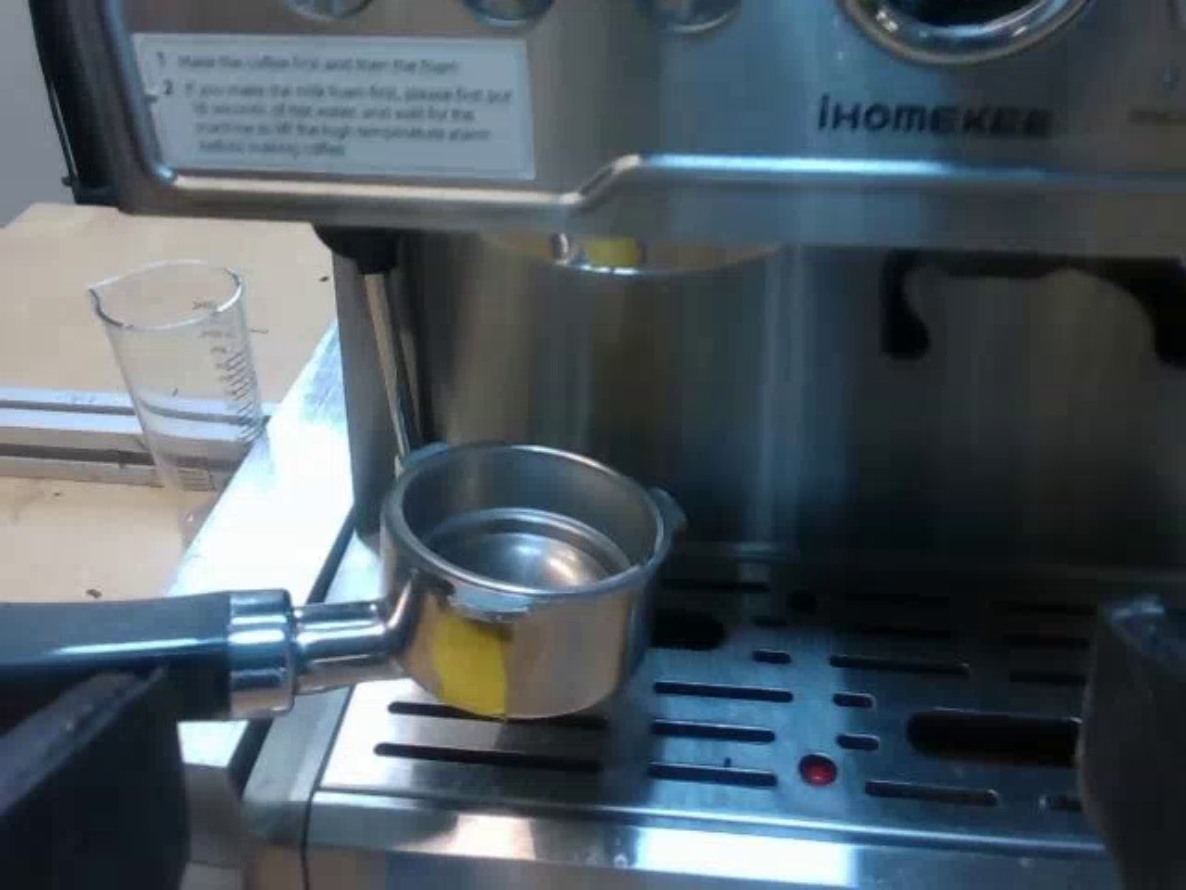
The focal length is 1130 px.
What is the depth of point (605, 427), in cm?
37.5
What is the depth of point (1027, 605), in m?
0.37
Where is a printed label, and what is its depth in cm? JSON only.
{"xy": [334, 108], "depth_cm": 20.3}
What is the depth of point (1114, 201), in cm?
20.0
